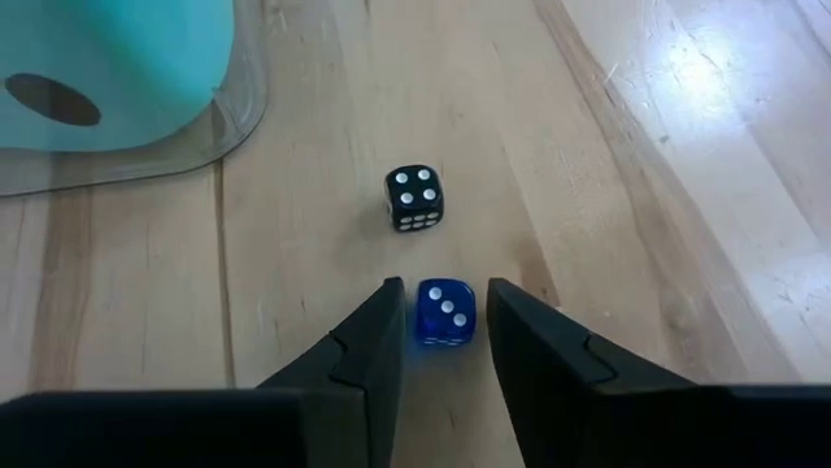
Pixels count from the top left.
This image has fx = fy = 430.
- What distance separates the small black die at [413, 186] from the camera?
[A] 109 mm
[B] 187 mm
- A
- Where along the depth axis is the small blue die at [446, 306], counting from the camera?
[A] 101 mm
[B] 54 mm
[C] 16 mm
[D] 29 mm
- A
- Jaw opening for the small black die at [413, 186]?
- 14 mm.
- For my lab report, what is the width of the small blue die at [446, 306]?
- 14 mm.
